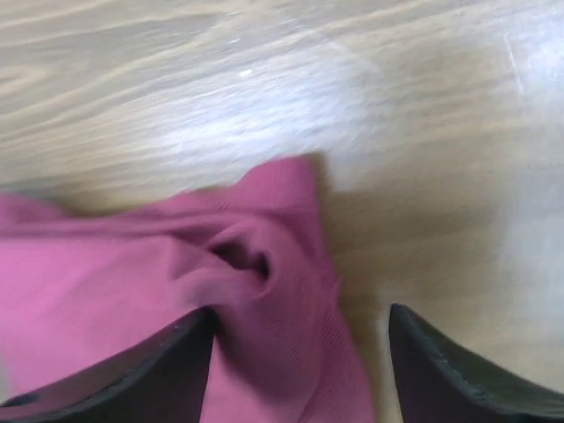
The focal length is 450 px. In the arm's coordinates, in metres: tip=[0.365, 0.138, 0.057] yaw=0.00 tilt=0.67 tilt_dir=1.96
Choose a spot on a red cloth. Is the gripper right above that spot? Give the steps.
Red cloth: at (60, 290)
Spot straight below the gripper: (299, 317)
Gap right in the picture ≈ -0.093 m
Gap up in the picture ≈ 0.004 m
Picture right, in the arm's axes = (cos(yaw), sin(yaw)) = (cos(0.00), sin(0.00)) = (1.000, 0.000)
Picture up, in the arm's axes = (-sin(yaw), cos(yaw)) = (0.000, 1.000)
Move = gap right * picture right + gap up * picture up = -0.093 * (1.000, 0.000) + 0.004 * (0.000, 1.000) = (-0.093, 0.004) m
Target = tip + move = (0.365, 0.138) + (-0.093, 0.004) = (0.272, 0.142) m
Length of the move = sqrt((-0.093)^2 + 0.004^2) = 0.093 m
Lined up (within 0.02 m)? 0.093 >= 0.02, so no
